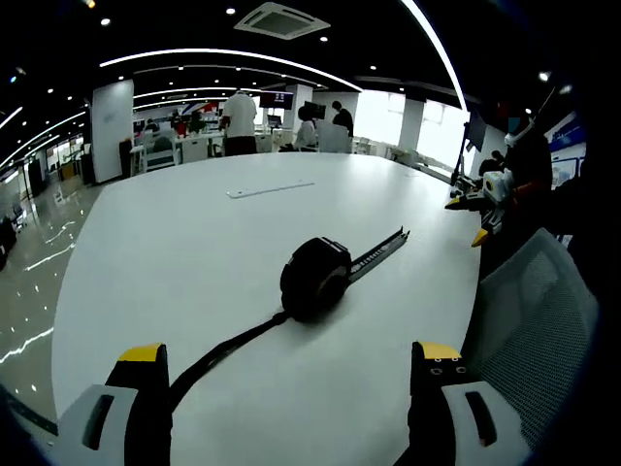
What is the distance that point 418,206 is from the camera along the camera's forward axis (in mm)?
649

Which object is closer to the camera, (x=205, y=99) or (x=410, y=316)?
(x=410, y=316)

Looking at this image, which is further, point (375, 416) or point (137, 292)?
point (137, 292)

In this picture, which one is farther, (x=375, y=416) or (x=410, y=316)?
(x=410, y=316)

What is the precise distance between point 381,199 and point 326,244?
0.51 meters

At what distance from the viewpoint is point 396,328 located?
23.0 centimetres

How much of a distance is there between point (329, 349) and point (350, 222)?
30.9 cm

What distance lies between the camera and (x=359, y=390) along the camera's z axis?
0.538 ft

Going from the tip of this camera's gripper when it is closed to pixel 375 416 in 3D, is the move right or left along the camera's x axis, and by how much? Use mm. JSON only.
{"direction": "right", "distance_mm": 68}

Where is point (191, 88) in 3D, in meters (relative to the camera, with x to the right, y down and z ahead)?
(-3.558, -5.138, 4.500)

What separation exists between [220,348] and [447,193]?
1.34 m

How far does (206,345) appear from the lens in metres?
0.19

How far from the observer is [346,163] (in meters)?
1.09

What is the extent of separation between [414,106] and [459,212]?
5.80m

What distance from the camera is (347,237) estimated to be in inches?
15.63

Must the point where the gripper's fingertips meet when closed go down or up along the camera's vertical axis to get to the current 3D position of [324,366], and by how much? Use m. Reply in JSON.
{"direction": "down", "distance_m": 0.063}

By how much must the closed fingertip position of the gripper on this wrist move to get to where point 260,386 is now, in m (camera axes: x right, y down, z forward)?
(-0.042, 0.073, 0.045)

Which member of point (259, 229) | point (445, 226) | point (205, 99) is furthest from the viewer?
point (205, 99)

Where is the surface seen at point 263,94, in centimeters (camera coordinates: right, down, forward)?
(-80.1, -320.9, 342.7)

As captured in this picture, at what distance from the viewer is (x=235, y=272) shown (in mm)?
283

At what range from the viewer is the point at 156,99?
416.2 centimetres

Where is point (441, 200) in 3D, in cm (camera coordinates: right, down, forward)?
(67.4, -22.7, 81.0)

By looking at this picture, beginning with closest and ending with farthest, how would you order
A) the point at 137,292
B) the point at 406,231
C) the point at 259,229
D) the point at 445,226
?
the point at 137,292 < the point at 259,229 < the point at 406,231 < the point at 445,226

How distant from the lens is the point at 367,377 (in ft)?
0.58

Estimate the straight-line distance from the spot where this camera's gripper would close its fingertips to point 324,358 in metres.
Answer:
0.10

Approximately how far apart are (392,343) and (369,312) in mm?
53

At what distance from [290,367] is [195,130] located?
423.1 cm
